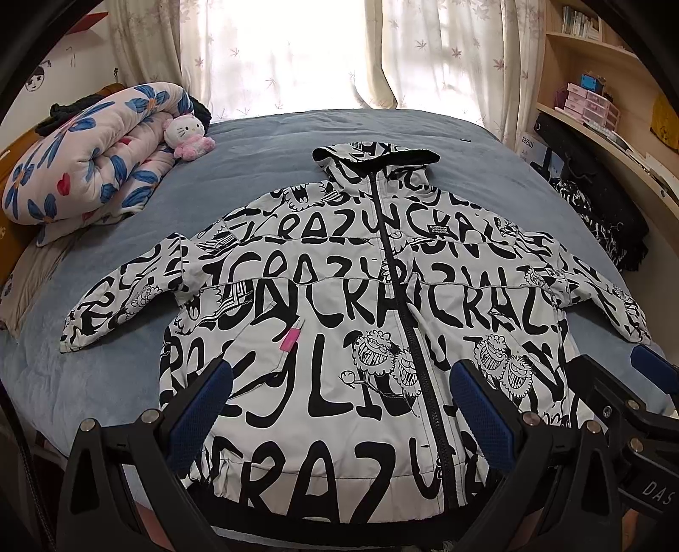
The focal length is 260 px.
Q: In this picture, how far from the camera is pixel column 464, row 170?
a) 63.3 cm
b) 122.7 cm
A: a
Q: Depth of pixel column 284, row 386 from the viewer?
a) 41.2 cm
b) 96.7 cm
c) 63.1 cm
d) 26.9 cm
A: d
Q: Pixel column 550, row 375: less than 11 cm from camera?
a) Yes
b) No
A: b
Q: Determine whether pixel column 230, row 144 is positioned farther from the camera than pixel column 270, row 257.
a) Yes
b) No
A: a
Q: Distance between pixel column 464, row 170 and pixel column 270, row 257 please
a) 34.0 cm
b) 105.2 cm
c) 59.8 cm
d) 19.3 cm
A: c
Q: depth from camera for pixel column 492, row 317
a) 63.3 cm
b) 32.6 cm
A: b
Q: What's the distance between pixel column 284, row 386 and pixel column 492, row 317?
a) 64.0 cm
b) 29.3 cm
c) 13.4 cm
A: b
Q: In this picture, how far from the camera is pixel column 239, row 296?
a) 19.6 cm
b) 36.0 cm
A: b
